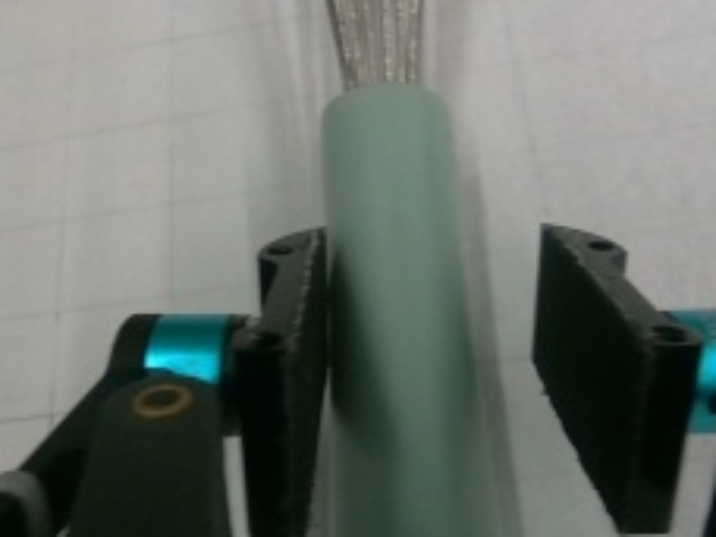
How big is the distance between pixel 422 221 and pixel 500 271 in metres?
0.041

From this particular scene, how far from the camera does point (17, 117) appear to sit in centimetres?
15.0

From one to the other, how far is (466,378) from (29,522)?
4.8cm

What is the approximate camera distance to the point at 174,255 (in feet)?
0.437

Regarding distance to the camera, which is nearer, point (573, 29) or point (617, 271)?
point (617, 271)

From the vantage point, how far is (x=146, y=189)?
13.9 cm

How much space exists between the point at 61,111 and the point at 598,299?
122 millimetres

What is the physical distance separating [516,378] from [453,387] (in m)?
0.039

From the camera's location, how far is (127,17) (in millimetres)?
154

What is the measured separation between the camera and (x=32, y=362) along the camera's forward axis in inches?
5.13

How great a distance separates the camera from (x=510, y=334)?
0.118 m

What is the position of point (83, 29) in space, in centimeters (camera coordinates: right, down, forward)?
(-6.3, -5.4, 15.5)

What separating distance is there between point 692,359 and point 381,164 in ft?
0.140

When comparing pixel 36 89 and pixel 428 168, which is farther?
pixel 36 89

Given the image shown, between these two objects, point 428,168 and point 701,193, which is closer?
point 428,168

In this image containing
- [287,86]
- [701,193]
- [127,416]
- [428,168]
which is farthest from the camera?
[287,86]

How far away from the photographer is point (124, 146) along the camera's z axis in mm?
143

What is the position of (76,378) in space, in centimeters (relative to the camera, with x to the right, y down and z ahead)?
(-5.3, 2.1, 12.8)

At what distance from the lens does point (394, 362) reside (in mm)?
81

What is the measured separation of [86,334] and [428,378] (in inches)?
3.09

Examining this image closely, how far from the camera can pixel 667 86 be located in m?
0.129

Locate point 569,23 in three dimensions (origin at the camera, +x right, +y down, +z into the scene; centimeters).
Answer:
(4.3, -5.0, 13.7)

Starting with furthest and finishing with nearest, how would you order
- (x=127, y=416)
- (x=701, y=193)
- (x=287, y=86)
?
(x=287, y=86)
(x=701, y=193)
(x=127, y=416)
